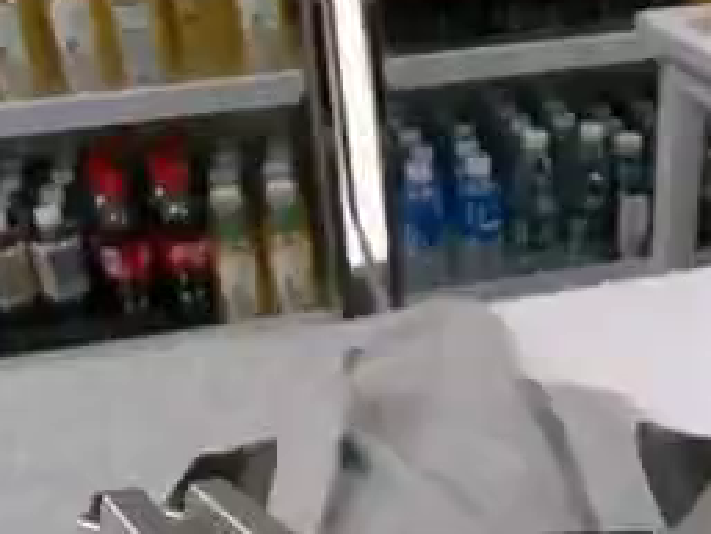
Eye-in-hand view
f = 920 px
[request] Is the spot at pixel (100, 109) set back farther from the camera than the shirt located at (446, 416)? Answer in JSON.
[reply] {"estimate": true}
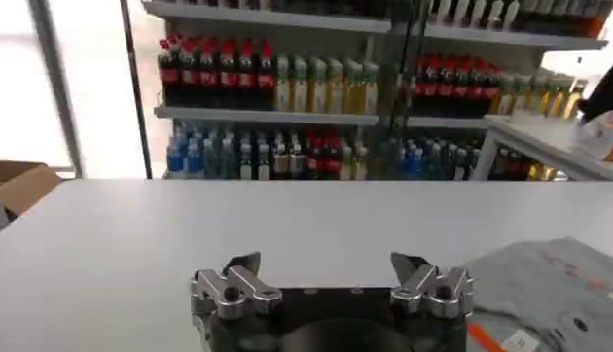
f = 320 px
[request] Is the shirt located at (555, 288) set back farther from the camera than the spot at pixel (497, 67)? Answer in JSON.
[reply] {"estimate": false}
